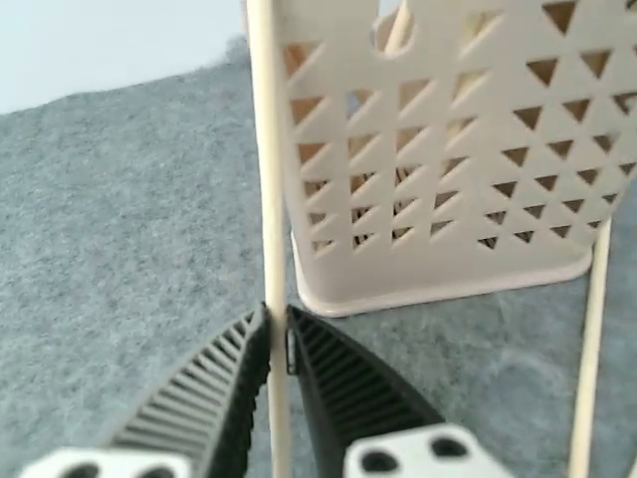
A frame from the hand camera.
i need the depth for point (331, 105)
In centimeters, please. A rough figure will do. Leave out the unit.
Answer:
14
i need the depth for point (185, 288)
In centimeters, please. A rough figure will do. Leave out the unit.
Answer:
24
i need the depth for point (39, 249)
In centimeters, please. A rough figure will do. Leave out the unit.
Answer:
26
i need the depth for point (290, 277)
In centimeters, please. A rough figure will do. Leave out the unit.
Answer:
23
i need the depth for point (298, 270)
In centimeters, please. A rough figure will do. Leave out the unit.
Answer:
23
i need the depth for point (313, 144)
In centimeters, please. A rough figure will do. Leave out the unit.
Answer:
15
